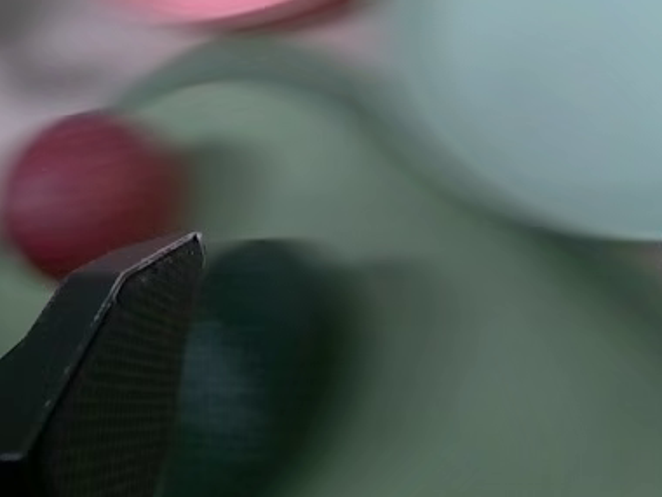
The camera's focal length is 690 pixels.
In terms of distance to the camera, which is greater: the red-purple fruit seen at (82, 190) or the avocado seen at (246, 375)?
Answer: The red-purple fruit sits farther back.
